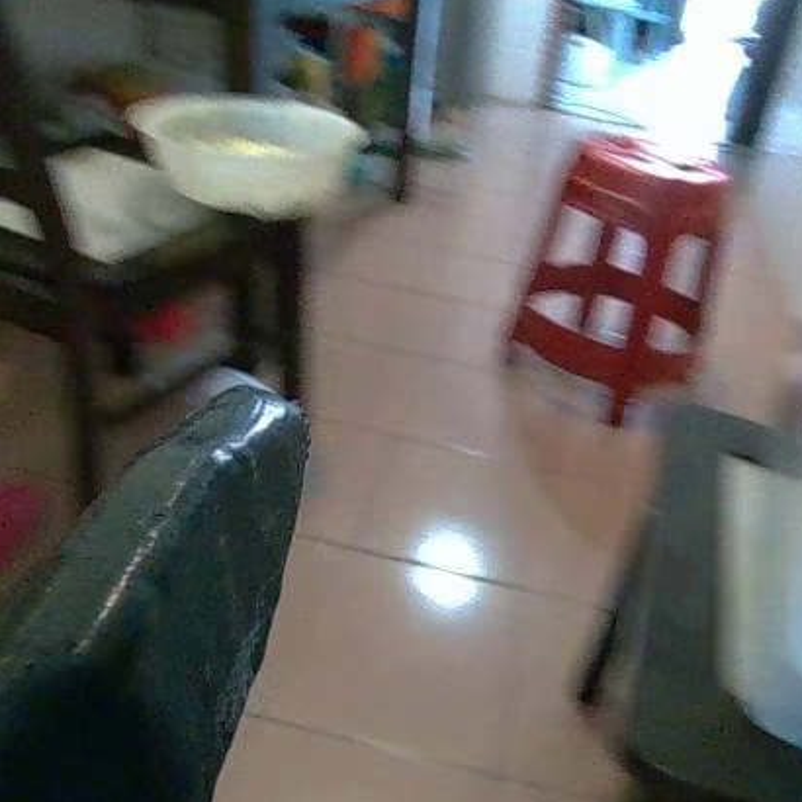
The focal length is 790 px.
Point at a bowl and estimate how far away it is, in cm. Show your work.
Location: (257, 157)
Edges: (144, 145), (348, 166)
Size in the image = sqrt((348 - 144)^2 + (166 - 145)^2) = 205 px
Real size ≈ 24.8 cm
Depth = focal length * real size / size in the image = 790 * 24.8 / 205 = 95.6 cm
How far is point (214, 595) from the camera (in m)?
0.072
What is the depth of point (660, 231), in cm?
133.9
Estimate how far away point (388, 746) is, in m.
0.888
